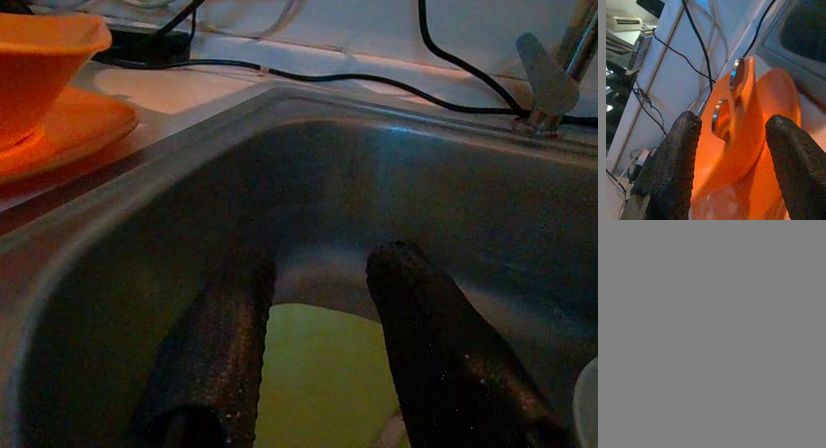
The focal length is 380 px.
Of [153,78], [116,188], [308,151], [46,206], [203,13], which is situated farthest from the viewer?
[203,13]

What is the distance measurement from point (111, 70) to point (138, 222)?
291 mm

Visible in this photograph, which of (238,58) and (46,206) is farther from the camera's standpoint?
(238,58)

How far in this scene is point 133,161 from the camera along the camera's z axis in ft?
0.709

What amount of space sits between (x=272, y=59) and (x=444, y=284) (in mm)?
415

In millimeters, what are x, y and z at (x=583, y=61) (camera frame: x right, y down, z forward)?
(237, -133, 312)

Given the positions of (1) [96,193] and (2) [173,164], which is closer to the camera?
(1) [96,193]

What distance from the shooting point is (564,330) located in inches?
13.68

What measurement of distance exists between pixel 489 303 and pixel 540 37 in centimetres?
25.6

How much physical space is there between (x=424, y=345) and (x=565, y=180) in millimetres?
325

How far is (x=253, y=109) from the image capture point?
33.1 centimetres

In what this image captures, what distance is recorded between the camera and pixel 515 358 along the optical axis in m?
0.062

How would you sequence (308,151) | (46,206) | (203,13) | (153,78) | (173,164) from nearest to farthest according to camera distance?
(46,206)
(173,164)
(308,151)
(153,78)
(203,13)

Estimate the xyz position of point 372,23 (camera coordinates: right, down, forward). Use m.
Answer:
(0.077, -0.208, 0.395)

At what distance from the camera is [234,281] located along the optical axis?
0.076 m

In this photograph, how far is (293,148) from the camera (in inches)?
12.83

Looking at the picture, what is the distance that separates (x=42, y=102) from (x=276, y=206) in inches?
7.36

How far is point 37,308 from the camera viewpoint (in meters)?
0.124

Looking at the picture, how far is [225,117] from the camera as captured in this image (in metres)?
0.304

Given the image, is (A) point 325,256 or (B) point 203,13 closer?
(A) point 325,256

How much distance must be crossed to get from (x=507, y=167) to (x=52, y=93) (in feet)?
1.108

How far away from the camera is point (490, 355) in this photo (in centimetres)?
6.1

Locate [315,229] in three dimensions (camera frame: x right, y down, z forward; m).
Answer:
(0.016, 0.009, 0.376)
